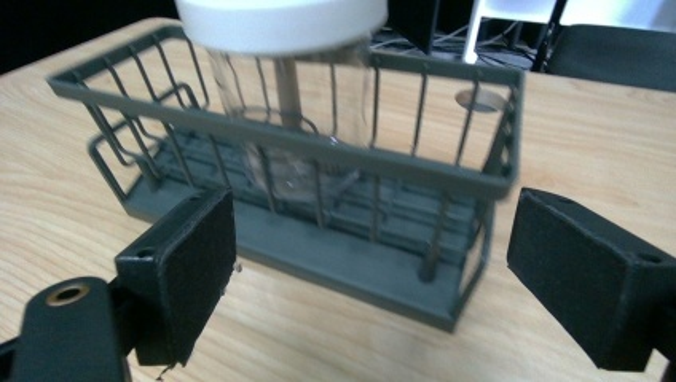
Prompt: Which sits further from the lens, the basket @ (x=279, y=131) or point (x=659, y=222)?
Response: point (x=659, y=222)

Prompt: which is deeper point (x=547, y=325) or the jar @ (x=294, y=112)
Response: point (x=547, y=325)

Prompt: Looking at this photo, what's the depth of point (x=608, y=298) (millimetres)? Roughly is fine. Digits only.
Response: 65

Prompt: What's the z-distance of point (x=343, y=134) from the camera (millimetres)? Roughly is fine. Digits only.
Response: 158

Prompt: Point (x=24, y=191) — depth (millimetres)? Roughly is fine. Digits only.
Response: 270

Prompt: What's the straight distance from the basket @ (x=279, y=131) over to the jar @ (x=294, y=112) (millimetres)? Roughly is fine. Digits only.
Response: 10

